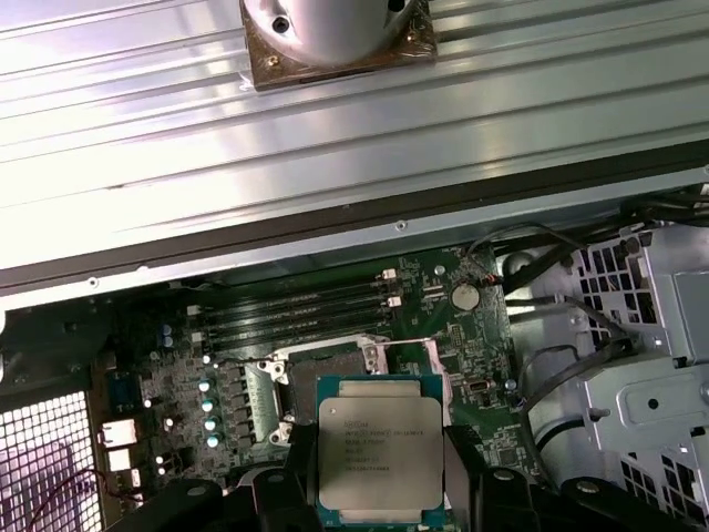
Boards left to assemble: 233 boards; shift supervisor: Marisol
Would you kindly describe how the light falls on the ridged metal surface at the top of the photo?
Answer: It is brightly lit, with washed-out glare towards the left.
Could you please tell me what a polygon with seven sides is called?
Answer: A heptagon
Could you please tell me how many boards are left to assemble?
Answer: 233 boards
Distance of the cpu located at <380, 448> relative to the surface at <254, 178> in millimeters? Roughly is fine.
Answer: 281 mm
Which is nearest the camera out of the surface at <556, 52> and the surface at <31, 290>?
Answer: the surface at <31, 290>
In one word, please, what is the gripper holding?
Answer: CPU
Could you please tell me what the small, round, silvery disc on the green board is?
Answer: A coin cell battery
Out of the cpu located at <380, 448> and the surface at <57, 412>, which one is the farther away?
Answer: the surface at <57, 412>
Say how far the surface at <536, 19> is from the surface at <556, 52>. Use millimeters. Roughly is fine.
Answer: 34 mm
